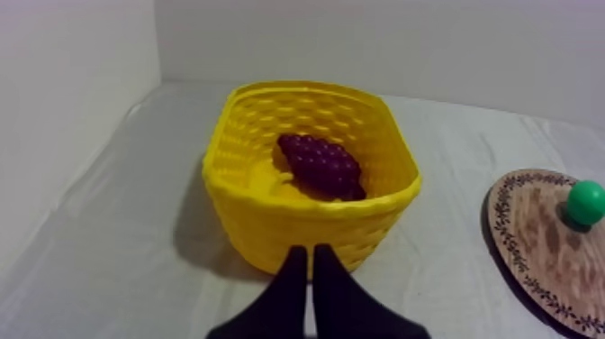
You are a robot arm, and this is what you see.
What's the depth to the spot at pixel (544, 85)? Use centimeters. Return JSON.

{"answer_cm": 62.5}

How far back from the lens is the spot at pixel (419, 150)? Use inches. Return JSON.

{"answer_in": 20.2}

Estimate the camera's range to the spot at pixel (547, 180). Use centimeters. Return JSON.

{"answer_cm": 44.6}

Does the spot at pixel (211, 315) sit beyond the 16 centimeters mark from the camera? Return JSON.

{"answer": true}

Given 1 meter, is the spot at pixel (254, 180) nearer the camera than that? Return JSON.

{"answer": true}

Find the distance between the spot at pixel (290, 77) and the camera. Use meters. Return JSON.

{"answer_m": 0.691}

